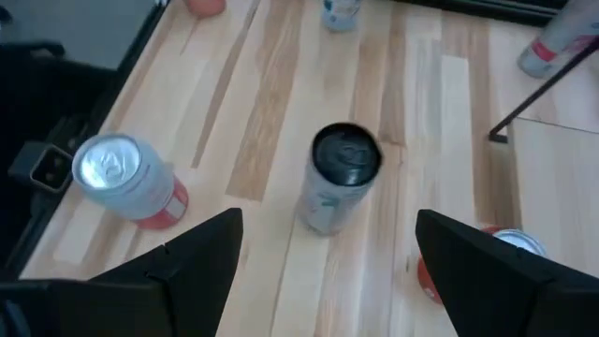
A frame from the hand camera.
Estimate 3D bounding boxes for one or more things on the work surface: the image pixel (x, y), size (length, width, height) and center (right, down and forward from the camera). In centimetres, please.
silver can with black top: [344, 161], [6.0, 5.2, 15.6], [3.0, 2.5, 29.6] cm
white and red can: [124, 174], [6.3, 5.9, 12.5], [-15.7, 2.5, 30.5] cm

